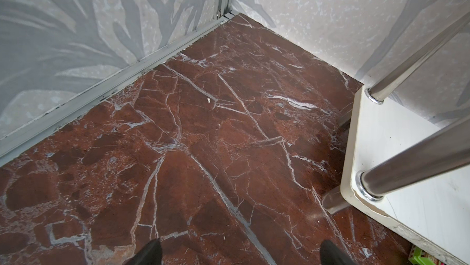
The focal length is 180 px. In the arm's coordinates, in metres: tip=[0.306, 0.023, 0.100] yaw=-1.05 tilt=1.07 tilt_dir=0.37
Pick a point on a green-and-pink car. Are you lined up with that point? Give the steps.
Green-and-pink car: at (423, 262)
Spot straight below the gripper: (215, 263)
Error right in the image ≈ 0.248 m
Error up in the image ≈ 0.001 m
Image right, in the arm's axes = (cos(yaw), sin(yaw)) = (cos(-1.05), sin(-1.05)) = (0.498, -0.867)
Image up, in the arm's axes = (-sin(yaw), cos(yaw)) = (0.867, 0.498)
Move = error right · image right + error up · image up = 0.248 · (0.498, -0.867) + 0.001 · (0.867, 0.498) = (0.124, -0.215) m
Goal = tip + move = (0.306, 0.023) + (0.124, -0.215) = (0.430, -0.192) m
Length of the move = √(0.124² + (-0.215)²) = 0.248 m
Lined up (within 0.02 m)? 0.248 ≥ 0.02, so no
